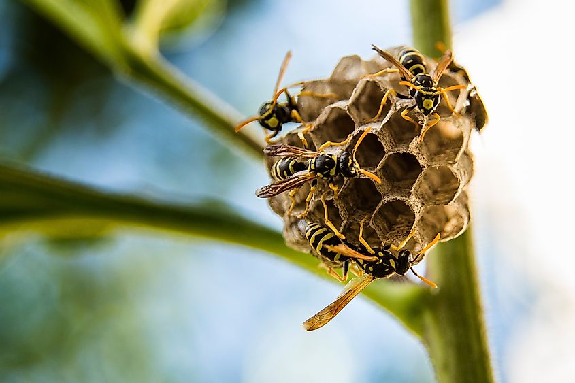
Hey, how wide's the nest comb seen at (386, 156)?
2.6 cm
How far into the scene is the nest comb seen at (386, 156), counting from the camera?
(A) 12.2 cm (B) 17.5 cm (C) 25.1 cm (D) 8.6 cm
(A) 12.2 cm
Between the nest comb seen at (386, 156) and the wasp seen at (371, 274), how far is it?
1.4 cm
